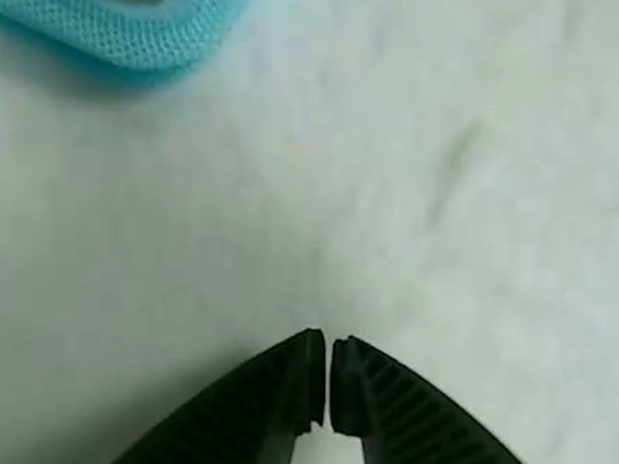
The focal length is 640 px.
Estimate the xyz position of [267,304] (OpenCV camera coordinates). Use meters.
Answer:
(-0.009, 0.016, 0.142)

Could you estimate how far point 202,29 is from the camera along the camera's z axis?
14.1 centimetres

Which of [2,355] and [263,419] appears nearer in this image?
[263,419]

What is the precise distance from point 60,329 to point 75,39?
0.06 meters

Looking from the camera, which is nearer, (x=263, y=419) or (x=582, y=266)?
(x=263, y=419)

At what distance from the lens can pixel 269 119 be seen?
0.483ft

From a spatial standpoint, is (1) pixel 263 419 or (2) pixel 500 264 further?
(2) pixel 500 264

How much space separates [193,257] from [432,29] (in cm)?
7.5

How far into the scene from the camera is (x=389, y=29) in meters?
0.15

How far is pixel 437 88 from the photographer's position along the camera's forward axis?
0.483ft

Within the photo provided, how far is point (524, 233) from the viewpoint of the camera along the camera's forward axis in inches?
5.63

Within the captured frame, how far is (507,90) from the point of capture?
147 mm

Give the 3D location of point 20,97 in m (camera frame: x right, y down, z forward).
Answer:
(-0.064, -0.030, 0.149)

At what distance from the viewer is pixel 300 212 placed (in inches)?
5.69

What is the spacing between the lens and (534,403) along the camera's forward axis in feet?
0.45

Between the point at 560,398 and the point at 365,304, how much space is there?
1.87 inches

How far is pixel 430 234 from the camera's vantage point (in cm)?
14.3

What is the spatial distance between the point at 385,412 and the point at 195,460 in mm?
32

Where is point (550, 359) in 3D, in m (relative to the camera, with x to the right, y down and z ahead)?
(0.053, 0.028, 0.139)

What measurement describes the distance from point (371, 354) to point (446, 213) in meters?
0.04

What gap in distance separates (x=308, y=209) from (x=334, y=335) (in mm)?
29
